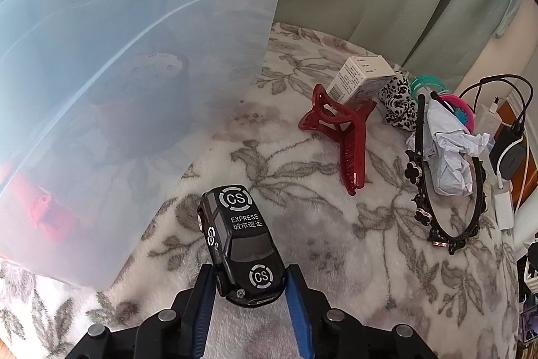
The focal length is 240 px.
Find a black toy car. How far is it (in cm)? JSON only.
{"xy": [245, 257], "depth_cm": 10.9}
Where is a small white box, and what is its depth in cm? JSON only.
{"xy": [361, 75], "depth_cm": 15.0}
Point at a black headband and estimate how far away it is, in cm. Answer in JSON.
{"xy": [415, 173], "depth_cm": 14.0}
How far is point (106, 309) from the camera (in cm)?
11.2
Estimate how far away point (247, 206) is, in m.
0.123
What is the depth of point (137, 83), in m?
0.072
